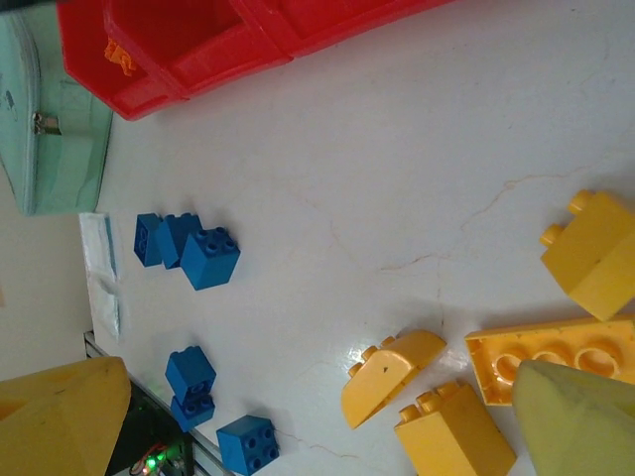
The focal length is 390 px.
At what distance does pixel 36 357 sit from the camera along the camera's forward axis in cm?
68.1

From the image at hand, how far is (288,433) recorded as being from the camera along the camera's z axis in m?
0.31

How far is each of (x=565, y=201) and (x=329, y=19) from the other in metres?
0.13

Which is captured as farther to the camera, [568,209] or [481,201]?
[481,201]

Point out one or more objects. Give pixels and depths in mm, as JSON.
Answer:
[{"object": "tall block", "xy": [455, 431], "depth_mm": 170}]

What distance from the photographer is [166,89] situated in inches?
11.55

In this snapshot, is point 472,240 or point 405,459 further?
point 405,459

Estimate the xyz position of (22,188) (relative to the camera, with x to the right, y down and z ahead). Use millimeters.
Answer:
(-380, -64, 500)

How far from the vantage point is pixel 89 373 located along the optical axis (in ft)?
0.27

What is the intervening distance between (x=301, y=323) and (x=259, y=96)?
0.17 metres

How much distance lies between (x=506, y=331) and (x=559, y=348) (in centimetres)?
2.0

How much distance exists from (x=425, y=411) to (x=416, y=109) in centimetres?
14.6

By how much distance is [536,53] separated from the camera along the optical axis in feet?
0.50

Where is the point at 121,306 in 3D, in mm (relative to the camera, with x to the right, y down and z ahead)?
(-280, 100, 560)

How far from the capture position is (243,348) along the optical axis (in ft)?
1.11

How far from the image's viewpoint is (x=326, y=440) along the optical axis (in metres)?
0.28

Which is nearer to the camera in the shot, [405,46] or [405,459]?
[405,46]

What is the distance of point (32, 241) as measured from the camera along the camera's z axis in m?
0.65
